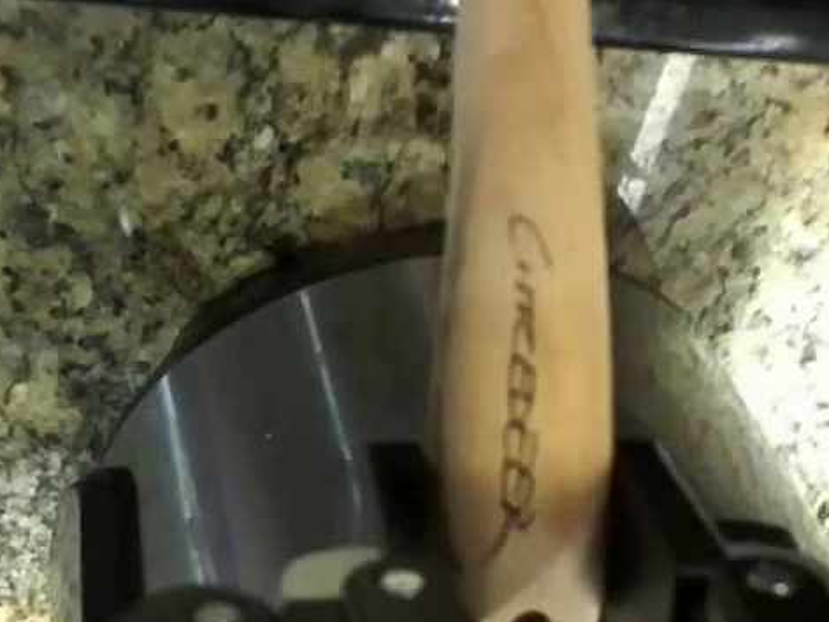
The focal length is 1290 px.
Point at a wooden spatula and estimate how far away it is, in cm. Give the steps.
Position in the image: (520, 420)
Opposite edges: (445, 249), (605, 249)
Apparent size = 605 - 445 = 160 px
Real size ≈ 2.0 cm
Distance from the camera = focal length * real size / apparent size = 1290 * 2.0 / 160 = 16.1 cm
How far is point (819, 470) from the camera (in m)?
0.541
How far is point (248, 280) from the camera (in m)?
0.430
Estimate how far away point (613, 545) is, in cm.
16.2
